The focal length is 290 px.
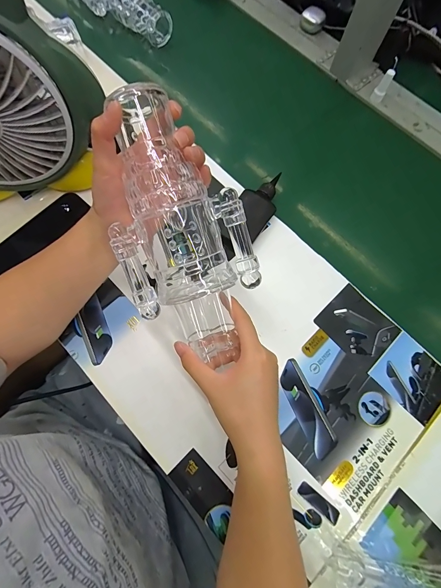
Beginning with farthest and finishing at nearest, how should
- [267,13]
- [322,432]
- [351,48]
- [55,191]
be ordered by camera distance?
[267,13], [351,48], [55,191], [322,432]

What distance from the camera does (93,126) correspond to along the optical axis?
0.230 meters

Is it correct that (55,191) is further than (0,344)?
Yes

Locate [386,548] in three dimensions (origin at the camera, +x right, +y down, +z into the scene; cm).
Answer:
(18.0, 27.6, 32.0)

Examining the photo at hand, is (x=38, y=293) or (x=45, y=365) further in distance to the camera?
(x=45, y=365)

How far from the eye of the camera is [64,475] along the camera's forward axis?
0.276m

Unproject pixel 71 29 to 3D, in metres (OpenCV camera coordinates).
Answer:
(-0.239, -0.423, 0.470)

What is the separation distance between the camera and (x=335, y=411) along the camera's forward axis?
36.4cm

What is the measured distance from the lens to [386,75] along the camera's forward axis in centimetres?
49.5

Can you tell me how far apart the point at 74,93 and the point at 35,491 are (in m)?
0.400

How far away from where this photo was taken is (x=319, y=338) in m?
0.388

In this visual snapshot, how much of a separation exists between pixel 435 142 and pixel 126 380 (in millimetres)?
632

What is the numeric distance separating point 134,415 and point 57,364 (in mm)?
263

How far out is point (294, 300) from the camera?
15.84 inches

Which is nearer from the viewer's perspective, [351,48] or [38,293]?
[38,293]

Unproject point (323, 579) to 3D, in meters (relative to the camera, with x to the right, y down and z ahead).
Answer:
(0.109, 0.304, 0.313)

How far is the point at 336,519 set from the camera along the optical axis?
0.331 metres

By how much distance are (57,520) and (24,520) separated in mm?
27

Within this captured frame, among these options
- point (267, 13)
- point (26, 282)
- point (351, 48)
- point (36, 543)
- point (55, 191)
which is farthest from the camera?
point (267, 13)

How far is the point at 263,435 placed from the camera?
26.3 cm

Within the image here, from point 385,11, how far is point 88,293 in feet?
1.972

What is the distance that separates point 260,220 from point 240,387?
0.825 feet

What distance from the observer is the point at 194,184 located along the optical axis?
0.831 ft
